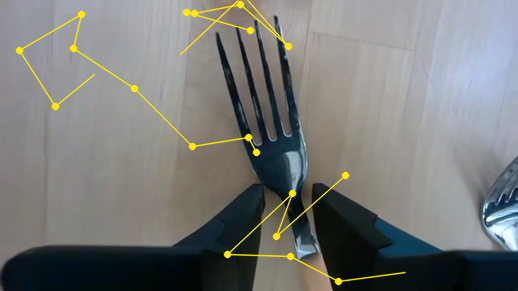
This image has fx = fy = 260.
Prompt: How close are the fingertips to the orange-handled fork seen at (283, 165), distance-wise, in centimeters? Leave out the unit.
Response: 1.6

